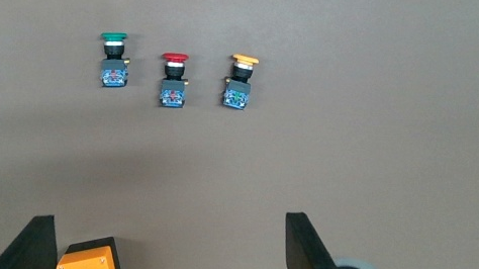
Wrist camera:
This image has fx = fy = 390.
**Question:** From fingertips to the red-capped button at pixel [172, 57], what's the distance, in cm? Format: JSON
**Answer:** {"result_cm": 41.2}

